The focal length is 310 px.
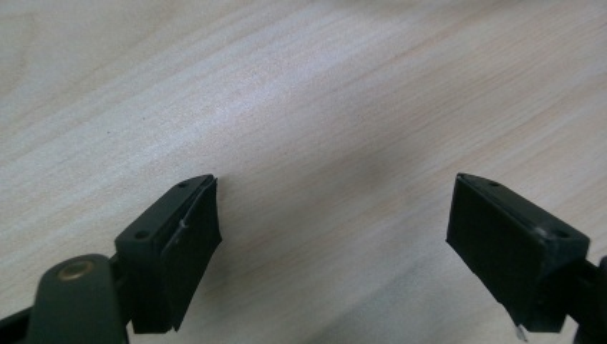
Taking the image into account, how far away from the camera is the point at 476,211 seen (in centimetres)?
8.4

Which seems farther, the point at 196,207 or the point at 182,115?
the point at 182,115

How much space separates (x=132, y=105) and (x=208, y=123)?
0.025 metres

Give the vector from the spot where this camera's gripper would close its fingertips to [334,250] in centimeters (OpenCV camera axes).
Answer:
(0.2, 2.2, 0.4)

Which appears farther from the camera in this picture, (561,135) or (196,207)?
(561,135)

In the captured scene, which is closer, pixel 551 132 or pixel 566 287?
pixel 566 287

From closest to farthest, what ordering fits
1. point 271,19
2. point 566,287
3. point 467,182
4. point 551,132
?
1. point 566,287
2. point 467,182
3. point 271,19
4. point 551,132

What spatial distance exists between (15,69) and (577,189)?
8.54 inches

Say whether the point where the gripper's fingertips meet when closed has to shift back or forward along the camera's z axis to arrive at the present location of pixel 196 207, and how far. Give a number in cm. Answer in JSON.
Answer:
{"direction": "back", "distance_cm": 3.5}

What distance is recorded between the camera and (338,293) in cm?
11.8

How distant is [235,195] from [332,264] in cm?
4.5

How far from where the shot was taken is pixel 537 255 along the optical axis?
0.209 ft

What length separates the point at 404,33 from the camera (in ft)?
0.388

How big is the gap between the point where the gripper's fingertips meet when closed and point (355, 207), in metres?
0.012

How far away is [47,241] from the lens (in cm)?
10.0

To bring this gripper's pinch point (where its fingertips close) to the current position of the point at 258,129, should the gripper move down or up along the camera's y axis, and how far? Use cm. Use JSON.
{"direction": "up", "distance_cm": 2.3}

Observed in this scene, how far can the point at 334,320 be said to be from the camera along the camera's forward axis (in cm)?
11.8

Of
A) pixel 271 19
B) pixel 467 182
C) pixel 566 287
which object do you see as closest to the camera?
pixel 566 287

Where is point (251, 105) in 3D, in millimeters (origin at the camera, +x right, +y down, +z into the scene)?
(-19, -24, 110)

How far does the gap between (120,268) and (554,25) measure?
0.177 meters

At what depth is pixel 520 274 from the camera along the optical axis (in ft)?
0.225

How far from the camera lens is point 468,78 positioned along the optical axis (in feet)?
0.405

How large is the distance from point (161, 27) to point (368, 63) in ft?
0.242

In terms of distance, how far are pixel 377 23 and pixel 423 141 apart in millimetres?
48

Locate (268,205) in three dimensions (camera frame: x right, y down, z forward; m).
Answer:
(-0.013, 0.012, 0.112)

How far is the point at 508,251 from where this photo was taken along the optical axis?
0.236ft

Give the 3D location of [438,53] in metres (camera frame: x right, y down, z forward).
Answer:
(0.053, -0.046, 0.121)
